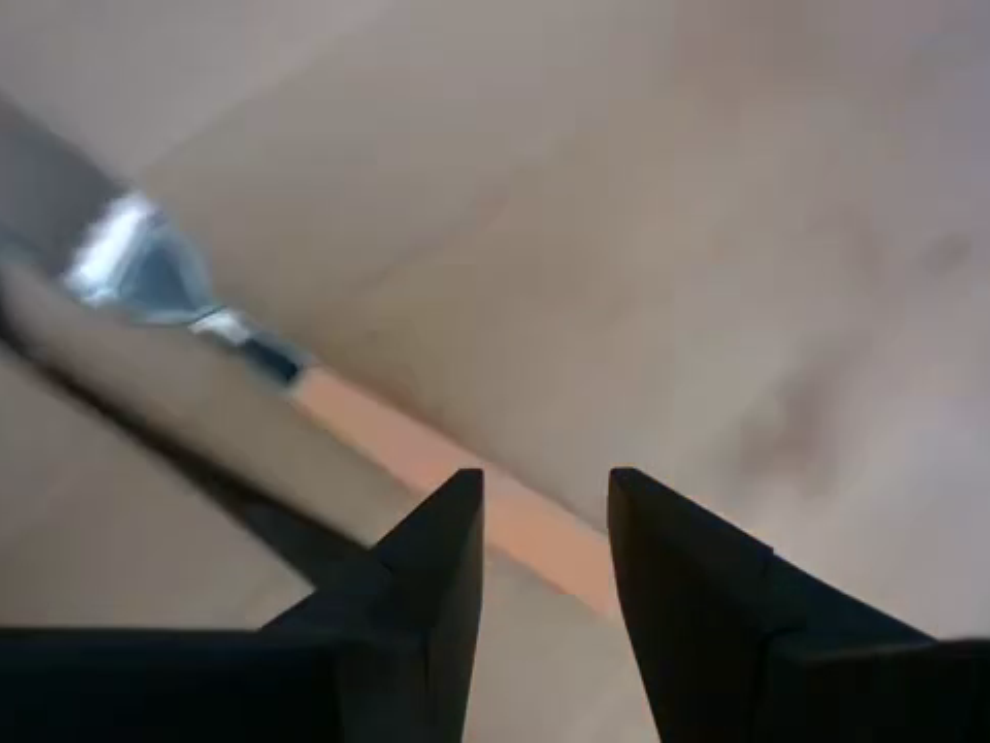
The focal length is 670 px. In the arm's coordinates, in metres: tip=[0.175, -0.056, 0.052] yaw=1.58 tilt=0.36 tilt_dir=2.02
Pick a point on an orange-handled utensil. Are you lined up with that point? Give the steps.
Orange-handled utensil: pixel (415, 459)
Going straight down, the gripper lands at: (443, 409)
Gap right in the image ≈ -0.007 m
Gap up in the image ≈ -0.013 m
Image right, in the arm's axes = (cos(yaw), sin(yaw)) = (cos(1.58), sin(1.58)) = (-0.009, 1.000)
Image up, in the arm's axes = (-sin(yaw), cos(yaw)) = (-1.000, -0.009)
Move = gap right × image right + gap up × image up = -0.007 × (-0.009, 1.000) + (-0.013) × (-1.000, -0.009) = (0.013, -0.007) m
Target = tip + move = (0.175, -0.056) + (0.013, -0.007) = (0.188, -0.063) m
Distance to move = √(0.013² + (-0.007)²) = 0.015 m
Lined up (within 0.02 m)? 0.015 < 0.02, so yes
